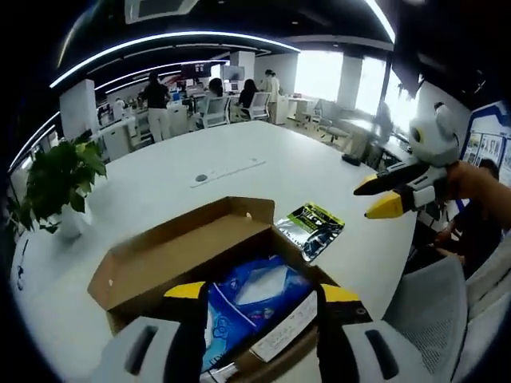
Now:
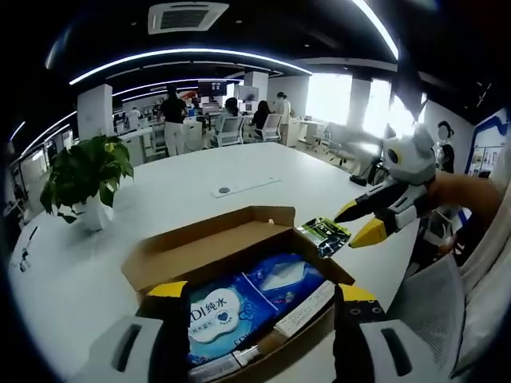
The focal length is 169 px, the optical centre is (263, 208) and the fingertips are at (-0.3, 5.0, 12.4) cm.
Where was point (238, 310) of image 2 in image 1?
[211, 326]
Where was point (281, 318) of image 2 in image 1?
[258, 339]
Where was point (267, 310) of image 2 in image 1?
[244, 327]
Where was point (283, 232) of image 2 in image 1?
[261, 232]
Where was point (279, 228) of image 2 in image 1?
[256, 226]
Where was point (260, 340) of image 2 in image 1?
[238, 357]
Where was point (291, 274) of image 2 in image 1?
[271, 280]
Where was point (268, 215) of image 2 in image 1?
[246, 207]
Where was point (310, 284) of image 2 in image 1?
[293, 297]
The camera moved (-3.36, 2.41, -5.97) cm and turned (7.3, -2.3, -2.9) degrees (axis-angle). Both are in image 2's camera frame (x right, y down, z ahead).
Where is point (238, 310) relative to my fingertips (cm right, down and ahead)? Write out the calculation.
In image 1: (211, 326)
Lens distortion: too large to triangulate
Estimated depth: about 21.8 cm
Right of the camera: about -3.8 cm
Down from the camera: about 15.3 cm
From the fingertips = (right, down, depth) - fingertips = (-3.8, 15.3, 21.8) - (-0.3, 5.0, 12.4) = (-3.5, 10.3, 9.4) cm
Between the fingers? no
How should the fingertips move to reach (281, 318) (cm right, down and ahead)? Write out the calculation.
In image 1: (258, 339)
Lens distortion: too large to triangulate
Estimated depth: about 22.0 cm
Right of the camera: about 2.8 cm
Down from the camera: about 17.1 cm
From the fingertips = (right, down, depth) - fingertips = (2.8, 17.1, 22.0) - (-0.3, 5.0, 12.4) = (3.1, 12.1, 9.6) cm
Between the fingers? no
